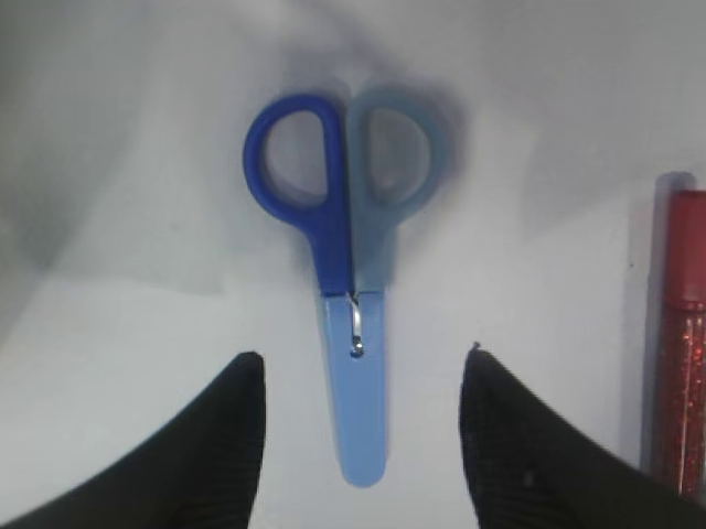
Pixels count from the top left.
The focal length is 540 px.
[request] How far away does point [200, 222] sit from the point where this was shot?
[reply] 14.7 cm
[request] Report the depth value at point [474, 126].
[reply] 14.5 cm
[request] What's the difference between how far point [290, 386] is and how far point [245, 152] is from the camera?
[reply] 2.6 cm
[request] At what distance from the camera does point [104, 384] appear?
[reply] 16.1 cm
[request] I'd like the distance from the camera to point [78, 130].
[reply] 13.8 cm
